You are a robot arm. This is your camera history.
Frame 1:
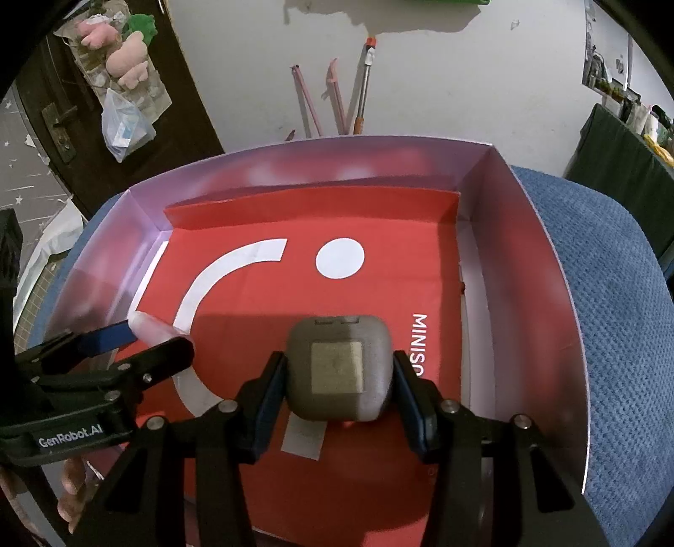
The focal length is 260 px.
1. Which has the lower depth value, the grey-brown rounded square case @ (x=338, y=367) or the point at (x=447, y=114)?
the grey-brown rounded square case @ (x=338, y=367)
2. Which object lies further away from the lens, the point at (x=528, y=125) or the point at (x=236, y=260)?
the point at (x=528, y=125)
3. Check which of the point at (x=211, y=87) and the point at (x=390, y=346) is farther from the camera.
the point at (x=211, y=87)
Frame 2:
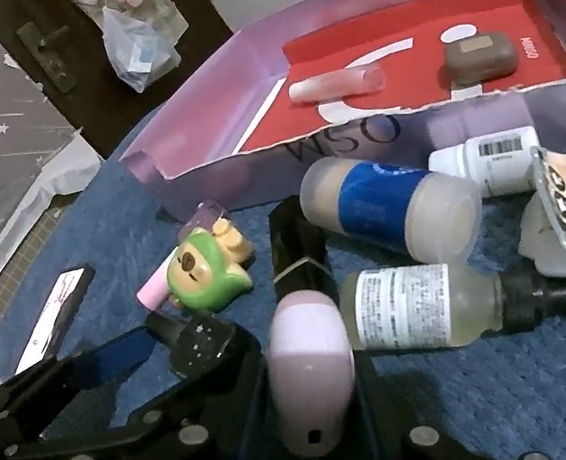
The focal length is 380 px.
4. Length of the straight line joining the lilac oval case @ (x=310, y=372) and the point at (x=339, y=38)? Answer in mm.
344 mm
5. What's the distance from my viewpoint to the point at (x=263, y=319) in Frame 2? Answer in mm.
176 mm
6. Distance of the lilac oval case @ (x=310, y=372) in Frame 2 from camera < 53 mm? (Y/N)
N
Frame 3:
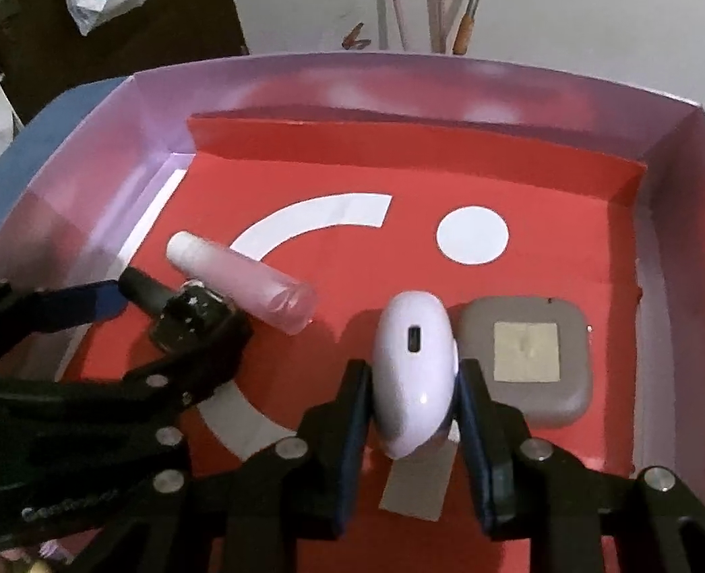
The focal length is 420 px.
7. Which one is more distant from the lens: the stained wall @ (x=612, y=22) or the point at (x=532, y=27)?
the point at (x=532, y=27)
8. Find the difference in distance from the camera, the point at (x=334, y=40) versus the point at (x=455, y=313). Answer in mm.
994 mm
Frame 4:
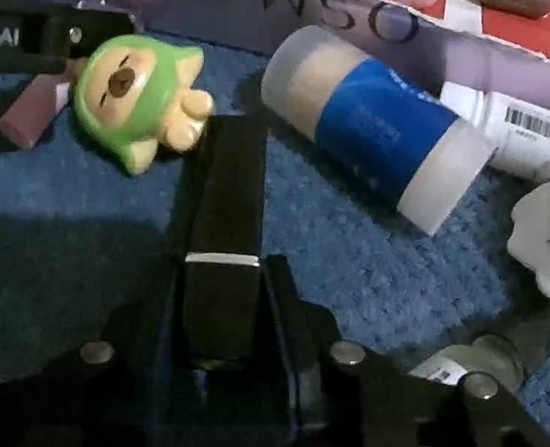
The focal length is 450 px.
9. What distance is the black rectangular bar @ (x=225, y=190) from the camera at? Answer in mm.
128 mm
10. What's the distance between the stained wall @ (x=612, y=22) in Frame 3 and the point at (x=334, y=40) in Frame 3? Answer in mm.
842 mm
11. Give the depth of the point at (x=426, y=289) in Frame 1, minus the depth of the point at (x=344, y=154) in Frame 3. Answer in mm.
-68 mm
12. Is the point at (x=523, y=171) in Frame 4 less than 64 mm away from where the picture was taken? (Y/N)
N
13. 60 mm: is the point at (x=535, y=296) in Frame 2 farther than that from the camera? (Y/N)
Y
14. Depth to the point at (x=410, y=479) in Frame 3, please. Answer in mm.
131 mm
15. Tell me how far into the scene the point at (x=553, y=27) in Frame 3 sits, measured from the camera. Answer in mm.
851 mm
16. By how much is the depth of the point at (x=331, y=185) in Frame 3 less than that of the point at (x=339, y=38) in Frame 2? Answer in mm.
133 mm
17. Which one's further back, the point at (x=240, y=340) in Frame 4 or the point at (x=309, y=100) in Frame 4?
the point at (x=309, y=100) in Frame 4
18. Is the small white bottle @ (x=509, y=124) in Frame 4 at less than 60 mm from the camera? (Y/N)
N
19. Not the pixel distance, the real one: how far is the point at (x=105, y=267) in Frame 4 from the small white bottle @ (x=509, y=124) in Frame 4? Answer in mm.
142 mm
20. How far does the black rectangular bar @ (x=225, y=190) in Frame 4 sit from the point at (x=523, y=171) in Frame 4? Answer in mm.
105 mm
